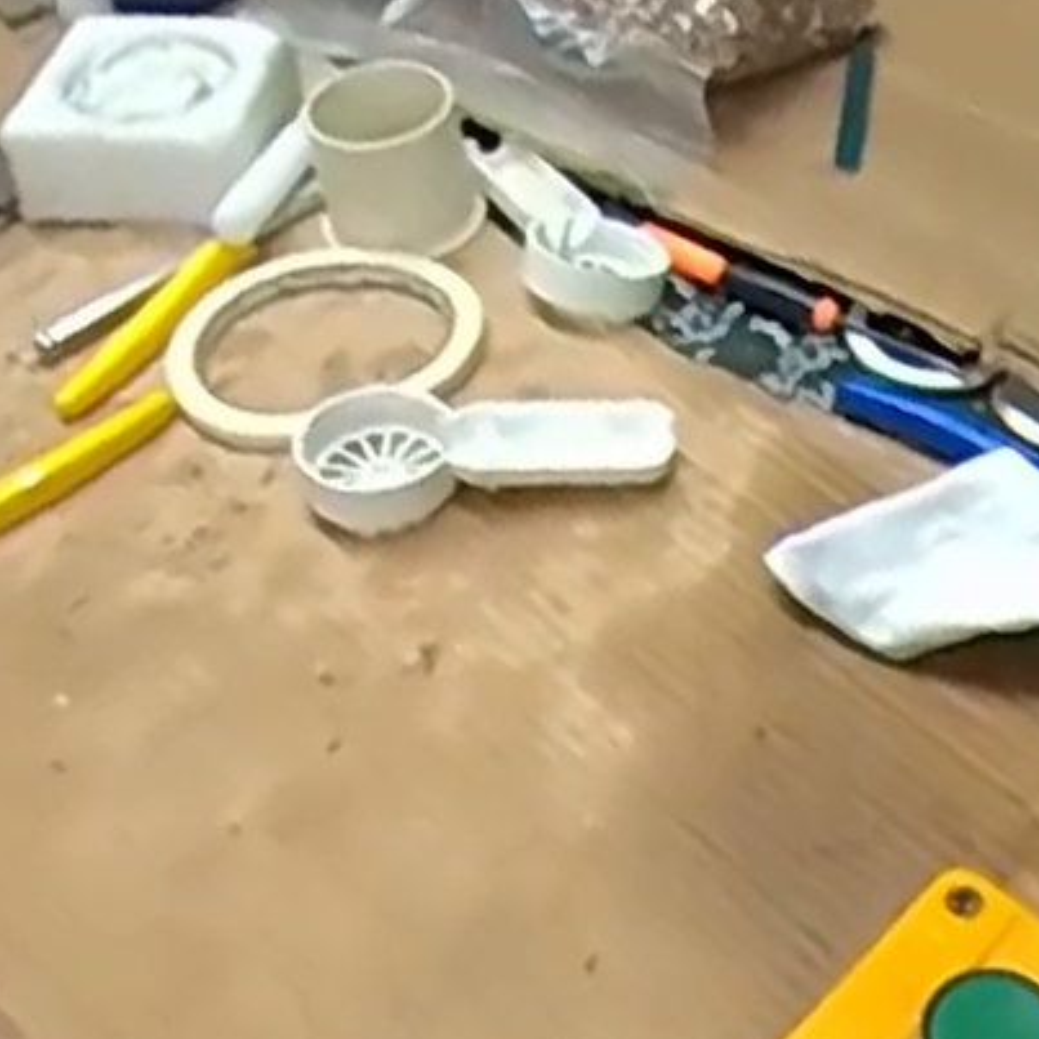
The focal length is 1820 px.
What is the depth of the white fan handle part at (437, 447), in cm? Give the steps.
Opposite edges: (299, 479), (669, 408)
Actual size ≈ 11.7 cm
Size in pixels = √((669 - 299)² + (479 - 408)²) = 377 px
Depth = focal length · actual size / size in pixels = 1820 · 11.7 / 377 = 56.5 cm
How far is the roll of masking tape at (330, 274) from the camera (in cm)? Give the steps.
Opposite edges: (170, 395), (475, 290)
Actual size ≈ 10.8 cm
Size in pixels = √((475 - 170)² + (395 - 290)²) = 323 px
Depth = focal length · actual size / size in pixels = 1820 · 10.8 / 323 = 60.9 cm
